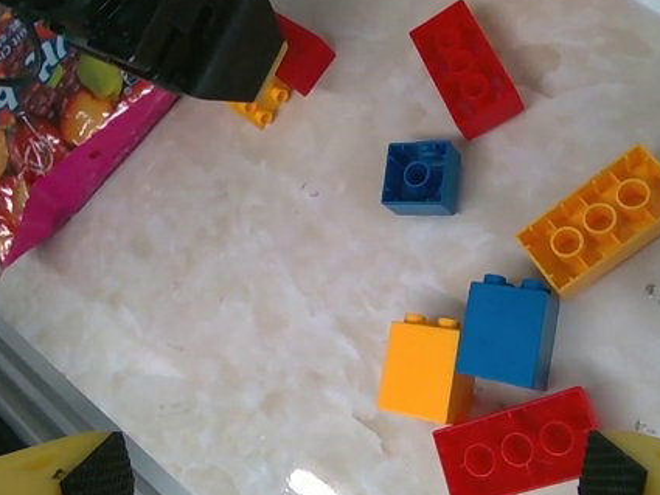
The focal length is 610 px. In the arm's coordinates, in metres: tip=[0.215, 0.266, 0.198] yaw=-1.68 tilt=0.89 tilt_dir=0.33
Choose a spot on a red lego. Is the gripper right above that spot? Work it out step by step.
Red lego: at (525, 449)
Where the gripper would land: (557, 449)
Error right in the picture ≈ -0.012 m
Error up in the picture ≈ 0.001 m
Picture right, in the arm's axes = (cos(yaw), sin(yaw)) = (cos(-1.68), sin(-1.68)) = (-0.109, -0.994)
Picture up, in the arm's axes = (-sin(yaw), cos(yaw)) = (0.994, -0.109)
Move = error right * picture right + error up * picture up = -0.012 * (-0.109, -0.994) + 0.001 * (0.994, -0.109) = (0.002, 0.012) m
New position = tip + move = (0.215, 0.266) + (0.002, 0.012) = (0.217, 0.278) m
Length of the move = sqrt(0.002^2 + 0.012^2) = 0.012 m
Lined up (within 0.02 m)? 0.012 < 0.02, so yes
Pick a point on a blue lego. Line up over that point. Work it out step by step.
Blue lego: at (511, 321)
Where the gripper would land: (557, 449)
Error right in the picture ≈ -0.011 m
Error up in the picture ≈ 0.049 m
Picture right, in the arm's axes = (cos(yaw), sin(yaw)) = (cos(-1.68), sin(-1.68)) = (-0.109, -0.994)
Picture up, in the arm's axes = (-sin(yaw), cos(yaw)) = (0.994, -0.109)
Move = error right * picture right + error up * picture up = -0.011 * (-0.109, -0.994) + 0.049 * (0.994, -0.109) = (0.050, 0.006) m
New position = tip + move = (0.215, 0.266) + (0.050, 0.006) = (0.265, 0.272) m
Length of the move = sqrt(0.050^2 + 0.006^2) = 0.050 m
Lined up already (within 0.02 m)? 0.050 >= 0.02, so no
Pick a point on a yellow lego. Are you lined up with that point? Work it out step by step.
Yellow lego: at (635, 200)
Where the gripper would land: (557, 449)
Error right in the picture ≈ 0.041 m
Error up in the picture ≈ 0.096 m
Picture right, in the arm's axes = (cos(yaw), sin(yaw)) = (cos(-1.68), sin(-1.68)) = (-0.109, -0.994)
Picture up, in the arm's axes = (-sin(yaw), cos(yaw)) = (0.994, -0.109)
Move = error right * picture right + error up * picture up = 0.041 * (-0.109, -0.994) + 0.096 * (0.994, -0.109) = (0.091, -0.051) m
New position = tip + move = (0.215, 0.266) + (0.091, -0.051) = (0.306, 0.215) m
Length of the move = sqrt(0.091^2 + (-0.051)^2) = 0.104 m
Lined up (within 0.02 m)? 0.104 >= 0.02, so no
